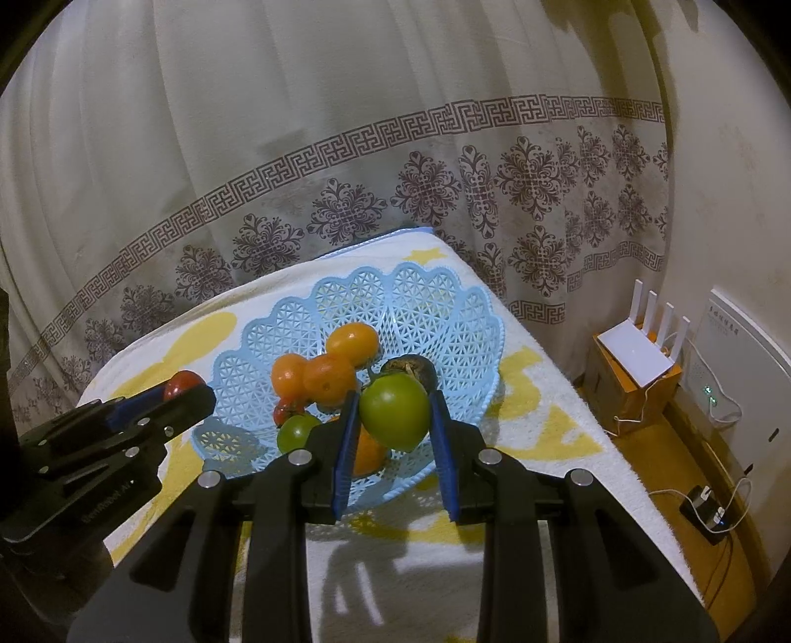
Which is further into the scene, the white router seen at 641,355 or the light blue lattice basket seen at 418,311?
the white router
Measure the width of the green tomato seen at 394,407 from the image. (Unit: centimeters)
2.9 cm
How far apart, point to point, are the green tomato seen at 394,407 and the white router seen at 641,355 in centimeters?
86.1 cm
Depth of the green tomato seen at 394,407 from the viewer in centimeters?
10.6 cm
